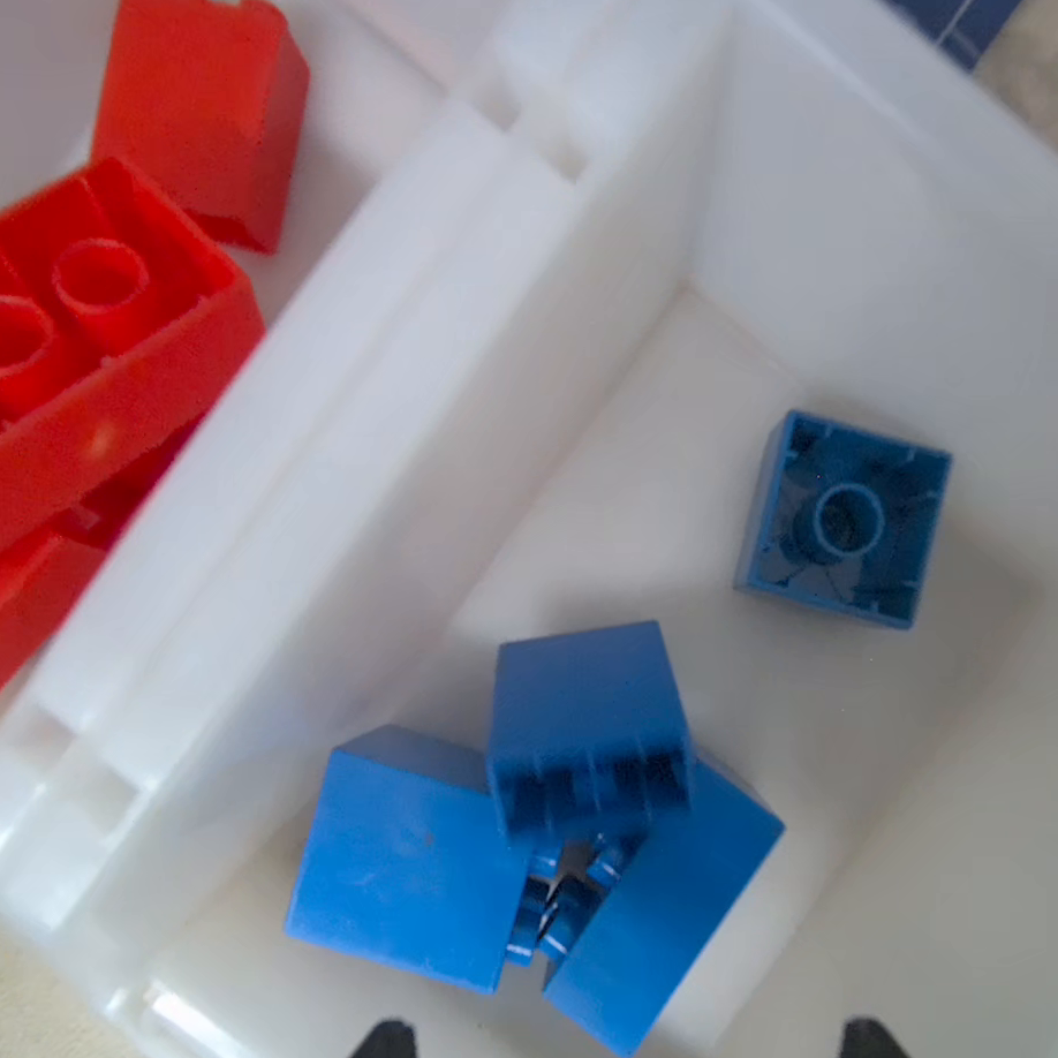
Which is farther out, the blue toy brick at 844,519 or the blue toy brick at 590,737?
the blue toy brick at 844,519
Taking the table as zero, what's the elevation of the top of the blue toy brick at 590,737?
1.9 inches
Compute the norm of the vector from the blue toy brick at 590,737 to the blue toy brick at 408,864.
1.6 inches
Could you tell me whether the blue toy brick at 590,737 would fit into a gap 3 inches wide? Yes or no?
yes
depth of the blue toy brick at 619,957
5.4 inches
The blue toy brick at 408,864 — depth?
5.3 inches
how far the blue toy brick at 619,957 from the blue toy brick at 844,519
3.5 inches
